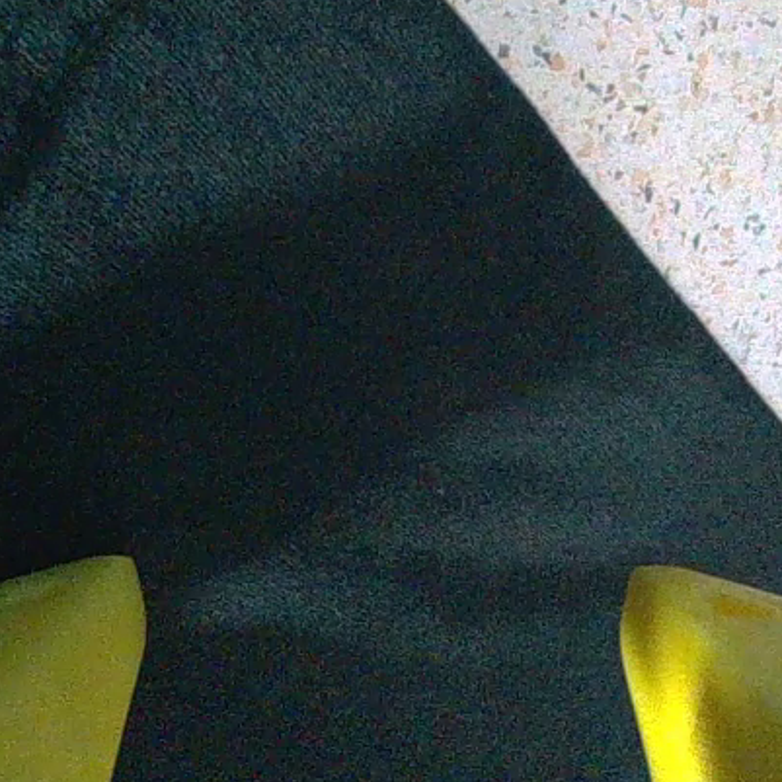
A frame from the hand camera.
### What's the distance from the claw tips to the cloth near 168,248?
~5.1 cm

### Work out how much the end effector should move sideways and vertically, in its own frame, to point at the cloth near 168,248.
left 2.7 cm, then up 3.8 cm

